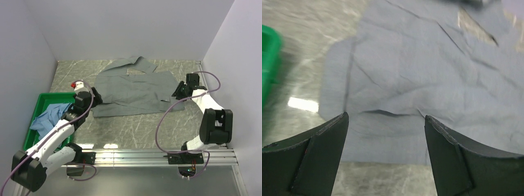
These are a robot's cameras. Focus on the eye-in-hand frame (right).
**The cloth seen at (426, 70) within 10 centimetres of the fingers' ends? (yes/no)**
No.

